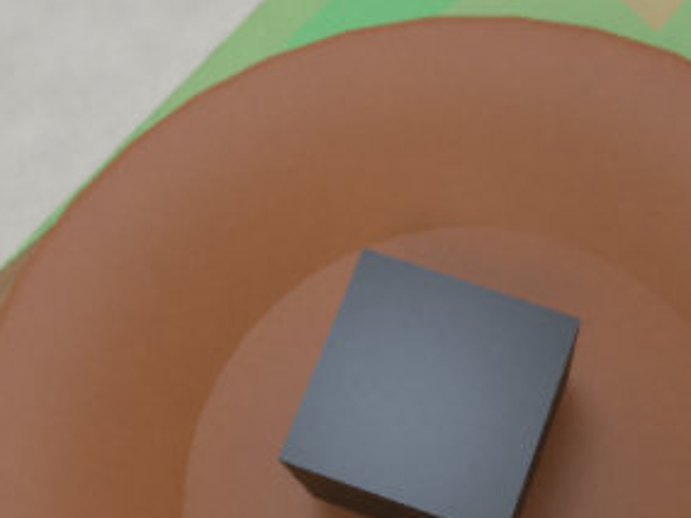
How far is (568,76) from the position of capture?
282 millimetres

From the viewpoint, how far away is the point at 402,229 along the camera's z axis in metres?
0.286

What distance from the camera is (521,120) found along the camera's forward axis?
28.3 cm

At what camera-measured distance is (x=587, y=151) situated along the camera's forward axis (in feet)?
0.918

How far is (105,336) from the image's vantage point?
277 millimetres

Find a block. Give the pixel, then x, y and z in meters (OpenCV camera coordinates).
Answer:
(431,404), at (0.016, 0.027, 0.225)

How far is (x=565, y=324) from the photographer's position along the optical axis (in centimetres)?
22.8
